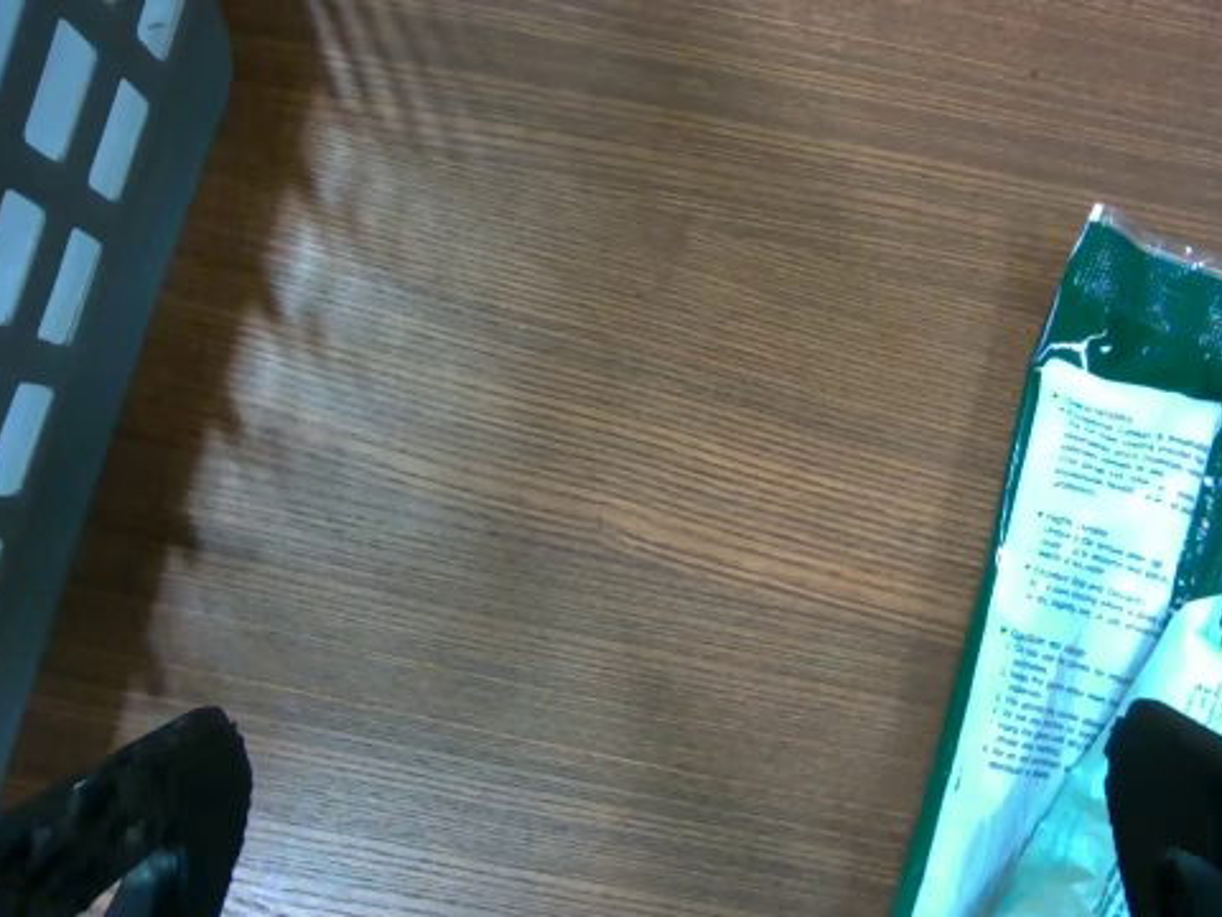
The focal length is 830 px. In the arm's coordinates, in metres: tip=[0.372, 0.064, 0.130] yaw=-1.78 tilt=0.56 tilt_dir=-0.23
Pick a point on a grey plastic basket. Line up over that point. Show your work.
Grey plastic basket: pixel (42, 100)
Spot straight below the gripper: (669, 629)
Error right in the picture ≈ -0.128 m
Error up in the picture ≈ 0.112 m
Picture right, in the arm's axes = (cos(yaw), sin(yaw)) = (cos(-1.78), sin(-1.78)) = (-0.208, -0.978)
Picture up, in the arm's axes = (-sin(yaw), cos(yaw)) = (0.978, -0.208)
Move = error right × picture right + error up × picture up = -0.128 × (-0.208, -0.978) + 0.112 × (0.978, -0.208) = (0.136, 0.102) m
Target = tip + move = (0.372, 0.064) + (0.136, 0.102) = (0.508, 0.166) m
Distance to move = √(0.136² + 0.102²) = 0.170 m
Lined up before moving (within 0.02 m)? 0.170 ≥ 0.02, so no
